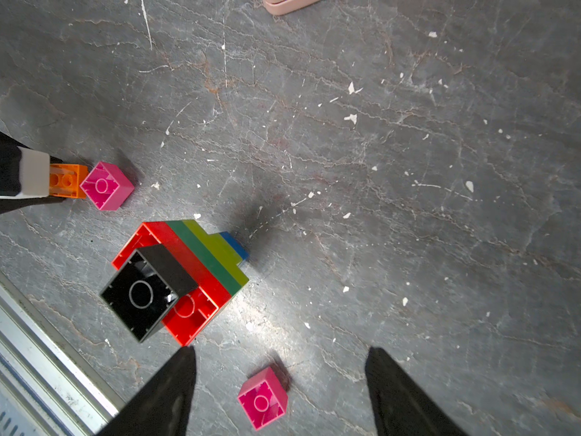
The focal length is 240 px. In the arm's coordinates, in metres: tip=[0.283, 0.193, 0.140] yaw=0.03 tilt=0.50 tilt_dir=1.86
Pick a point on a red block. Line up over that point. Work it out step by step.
Red block: pixel (199, 306)
Going straight down, the gripper lands at: (305, 280)
Gap right in the image ≈ -0.053 m
Gap up in the image ≈ 0.005 m (as if seen from straight overhead; perspective puts the point's pixel below the landing spot)
Image right, in the arm's axes = (cos(yaw), sin(yaw)) = (cos(0.03), sin(0.03)) = (1.000, 0.030)
Image up, in the arm's axes = (-sin(yaw), cos(yaw)) = (-0.030, 1.000)
Move = gap right × image right + gap up × image up = -0.053 × (1.000, 0.030) + 0.005 × (-0.030, 1.000) = (-0.053, 0.003) m
Goal = tip + move = (0.283, 0.193) + (-0.053, 0.003) = (0.230, 0.196) m
Length of the move = √((-0.053)² + 0.003²) = 0.053 m
Already lined up (within 0.02 m)? 0.053 ≥ 0.02, so no
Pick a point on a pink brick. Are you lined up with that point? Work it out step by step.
Pink brick: pixel (262, 397)
Going straight down, the gripper lands at: (305, 280)
Gap right in the image ≈ -0.036 m
Gap up in the image ≈ -0.094 m
Image right, in the arm's axes = (cos(yaw), sin(yaw)) = (cos(0.03), sin(0.03)) = (1.000, 0.030)
Image up, in the arm's axes = (-sin(yaw), cos(yaw)) = (-0.030, 1.000)
Move = gap right × image right + gap up × image up = -0.036 × (1.000, 0.030) + (-0.094) × (-0.030, 1.000) = (-0.033, -0.095) m
Goal = tip + move = (0.283, 0.193) + (-0.033, -0.095) = (0.250, 0.098) m
Length of the move = √((-0.033)² + (-0.095)²) = 0.101 m
Lined up (within 0.02 m)? 0.101 ≥ 0.02, so no
